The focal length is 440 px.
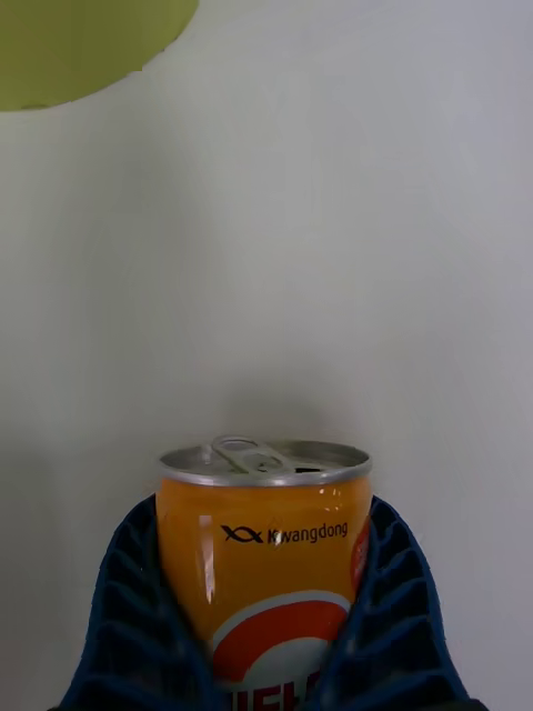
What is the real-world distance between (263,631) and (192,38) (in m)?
0.18

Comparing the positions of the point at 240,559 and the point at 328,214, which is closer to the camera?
the point at 240,559

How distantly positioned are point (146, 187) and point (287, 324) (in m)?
0.07

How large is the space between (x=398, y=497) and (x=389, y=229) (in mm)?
92

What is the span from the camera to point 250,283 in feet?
0.47

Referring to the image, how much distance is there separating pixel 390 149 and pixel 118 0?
9.5 cm

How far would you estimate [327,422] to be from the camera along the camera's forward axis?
0.14 metres

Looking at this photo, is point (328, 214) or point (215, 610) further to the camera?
point (328, 214)

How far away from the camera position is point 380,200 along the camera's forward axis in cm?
15.2

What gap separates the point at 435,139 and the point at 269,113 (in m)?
0.06

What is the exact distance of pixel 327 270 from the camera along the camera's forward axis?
14.8 cm

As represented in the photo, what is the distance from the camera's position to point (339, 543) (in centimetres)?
9.4

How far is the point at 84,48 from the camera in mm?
125

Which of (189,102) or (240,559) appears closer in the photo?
(240,559)

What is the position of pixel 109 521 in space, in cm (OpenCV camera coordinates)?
(-4.7, 5.0, 13.2)

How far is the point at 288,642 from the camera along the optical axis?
88 mm

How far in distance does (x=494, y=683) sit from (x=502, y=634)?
1.5cm

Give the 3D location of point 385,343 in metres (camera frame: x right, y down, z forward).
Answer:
(0.041, -0.004, 0.148)

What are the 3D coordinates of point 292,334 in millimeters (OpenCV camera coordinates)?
(9, -7, 144)

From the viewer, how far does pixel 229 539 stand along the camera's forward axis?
0.09 m

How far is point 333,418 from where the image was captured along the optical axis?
14.4 cm
